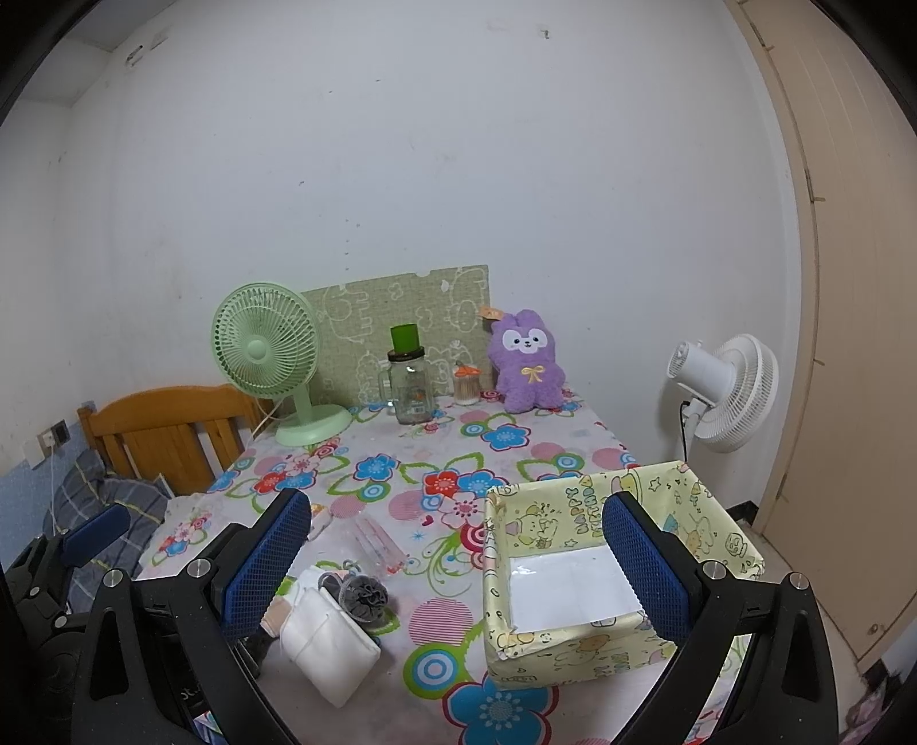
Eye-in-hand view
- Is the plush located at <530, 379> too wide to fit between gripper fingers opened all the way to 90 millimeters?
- yep
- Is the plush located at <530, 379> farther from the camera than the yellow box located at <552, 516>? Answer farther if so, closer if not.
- farther
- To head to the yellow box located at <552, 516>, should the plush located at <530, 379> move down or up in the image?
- down
